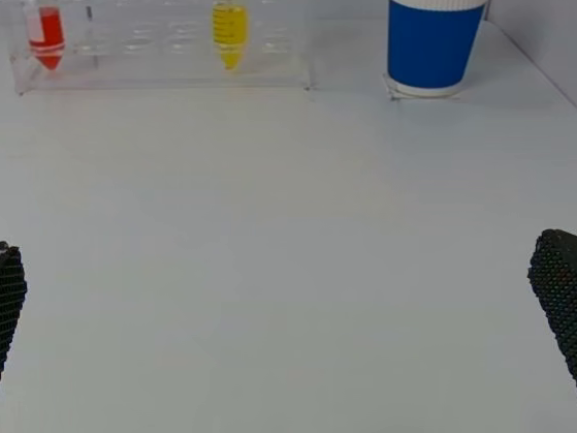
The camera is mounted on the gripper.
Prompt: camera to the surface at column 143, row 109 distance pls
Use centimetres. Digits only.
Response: 51.2

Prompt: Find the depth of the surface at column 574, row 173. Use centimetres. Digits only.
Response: 45.1

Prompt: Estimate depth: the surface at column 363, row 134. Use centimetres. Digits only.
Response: 48.8

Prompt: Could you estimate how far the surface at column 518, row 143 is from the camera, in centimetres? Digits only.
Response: 48.3

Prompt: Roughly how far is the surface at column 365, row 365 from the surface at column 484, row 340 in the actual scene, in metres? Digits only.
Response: 0.059

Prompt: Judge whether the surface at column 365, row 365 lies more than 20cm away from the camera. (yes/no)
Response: Yes.

